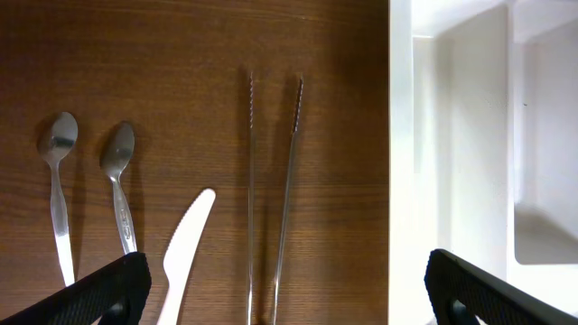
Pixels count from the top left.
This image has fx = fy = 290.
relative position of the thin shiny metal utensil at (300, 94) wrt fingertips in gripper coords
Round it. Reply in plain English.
Looks like 0 inches to the right, 1 inch up and 7 inches forward.
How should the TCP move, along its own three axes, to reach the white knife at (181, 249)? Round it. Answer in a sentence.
Using the gripper's own axes, the move from the fingertips to the white knife at (181, 249) is 3 inches to the left, 4 inches down and 4 inches forward.
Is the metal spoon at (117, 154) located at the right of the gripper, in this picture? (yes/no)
No
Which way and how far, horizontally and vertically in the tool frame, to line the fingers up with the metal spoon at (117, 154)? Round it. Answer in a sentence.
To line the gripper up with the metal spoon at (117, 154) in its own frame, it should move 5 inches to the left and 1 inch down.
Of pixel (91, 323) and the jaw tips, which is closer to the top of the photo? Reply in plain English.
The jaw tips are closer to the top edge than pixel (91, 323).
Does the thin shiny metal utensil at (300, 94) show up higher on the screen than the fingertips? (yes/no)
Yes.
